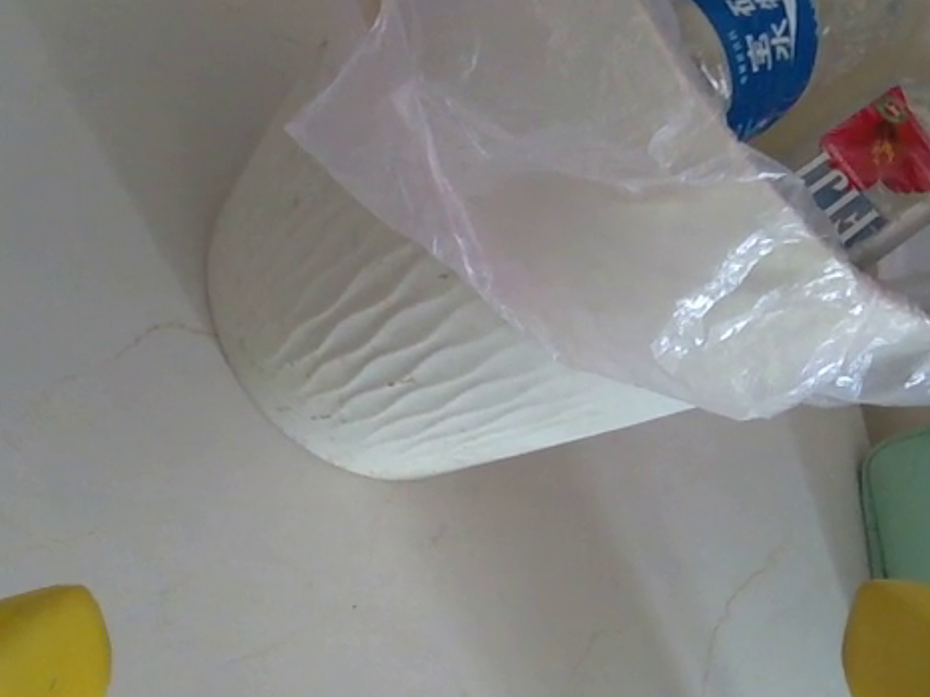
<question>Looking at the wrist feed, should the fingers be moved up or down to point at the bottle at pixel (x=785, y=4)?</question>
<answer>Up</answer>
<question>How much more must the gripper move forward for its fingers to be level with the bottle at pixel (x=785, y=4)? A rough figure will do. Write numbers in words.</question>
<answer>Seventeen centimetres</answer>
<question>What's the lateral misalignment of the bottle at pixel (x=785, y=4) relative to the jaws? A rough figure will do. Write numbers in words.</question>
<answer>Nine centimetres right</answer>
